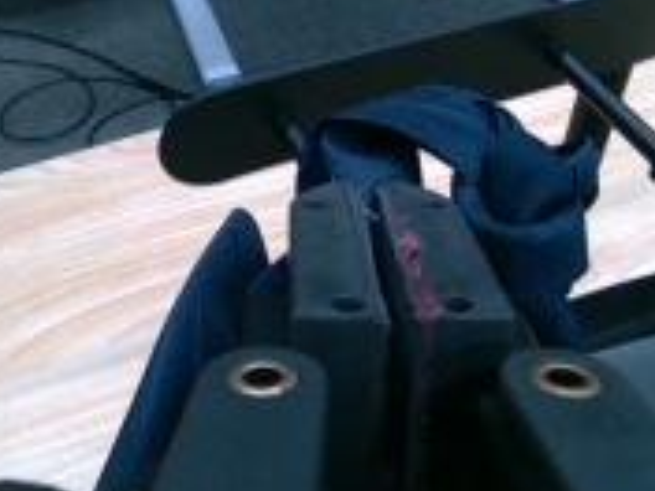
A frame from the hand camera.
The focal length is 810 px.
camera-to-bar seen at (615,39) distance: 189 millimeters
camera-to-point at (366,344) distance: 79 millimeters
camera-to-point at (545,384) distance: 73 millimeters
camera-to-point at (295,429) distance: 65 millimeters
camera-to-point at (545,444) distance: 65 millimeters
camera-to-point at (236,444) distance: 63 millimeters
